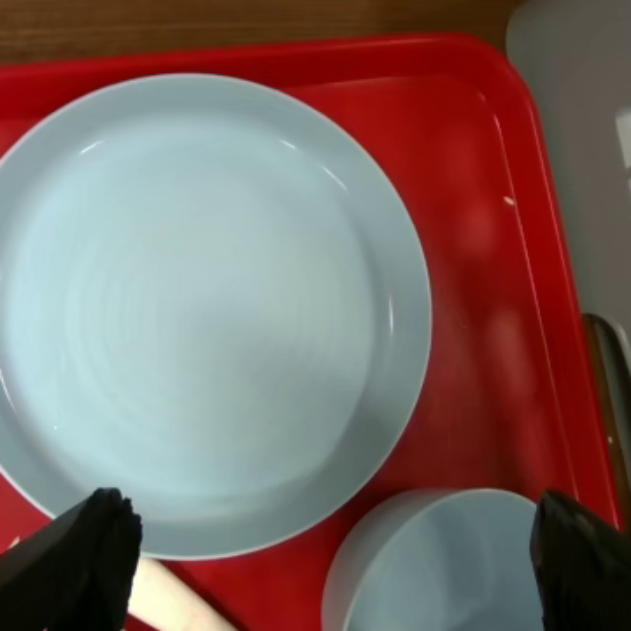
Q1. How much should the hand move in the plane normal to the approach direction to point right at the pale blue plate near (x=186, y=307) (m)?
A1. 0.060 m to the left, 0.026 m down

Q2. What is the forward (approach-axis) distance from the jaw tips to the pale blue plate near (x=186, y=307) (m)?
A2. Around 0.138 m

